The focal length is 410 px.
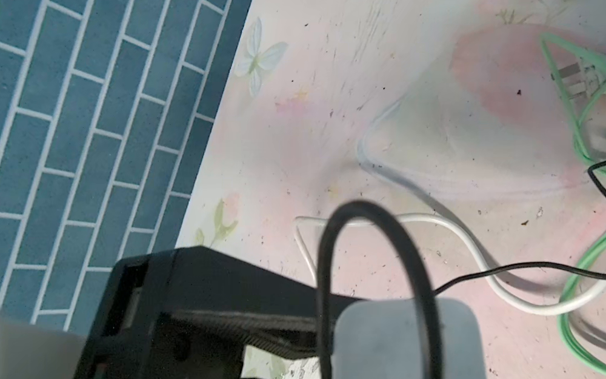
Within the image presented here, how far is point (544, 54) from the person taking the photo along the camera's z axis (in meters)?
0.287

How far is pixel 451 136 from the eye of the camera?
0.339 meters

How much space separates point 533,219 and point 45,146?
23.42 inches

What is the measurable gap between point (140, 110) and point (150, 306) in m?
0.576

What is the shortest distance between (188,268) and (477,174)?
0.837ft

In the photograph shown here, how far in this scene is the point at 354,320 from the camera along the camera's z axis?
0.268 ft

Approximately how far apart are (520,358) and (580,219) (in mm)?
101

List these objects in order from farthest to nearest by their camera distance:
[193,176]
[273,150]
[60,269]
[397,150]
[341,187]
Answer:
[193,176]
[60,269]
[273,150]
[341,187]
[397,150]

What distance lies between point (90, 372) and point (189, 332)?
26mm

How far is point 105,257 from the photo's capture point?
2.263 feet

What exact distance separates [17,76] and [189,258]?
1.794 ft

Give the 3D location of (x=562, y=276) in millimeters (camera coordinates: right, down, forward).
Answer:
(180, 57, 254)

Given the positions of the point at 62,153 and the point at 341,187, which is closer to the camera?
the point at 341,187

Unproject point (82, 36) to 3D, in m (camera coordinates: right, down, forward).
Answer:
(-0.271, -0.183, 0.595)

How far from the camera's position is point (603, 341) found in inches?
9.04

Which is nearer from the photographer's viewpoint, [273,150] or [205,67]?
[273,150]

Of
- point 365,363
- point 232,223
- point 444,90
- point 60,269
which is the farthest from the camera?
point 60,269

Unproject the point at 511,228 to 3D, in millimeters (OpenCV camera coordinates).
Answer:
(159, 28, 286)

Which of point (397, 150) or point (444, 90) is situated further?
point (397, 150)

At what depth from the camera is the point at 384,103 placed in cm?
40.5

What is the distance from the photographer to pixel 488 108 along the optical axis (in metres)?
0.316

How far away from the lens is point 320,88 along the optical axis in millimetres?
486

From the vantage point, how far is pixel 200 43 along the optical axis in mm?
680
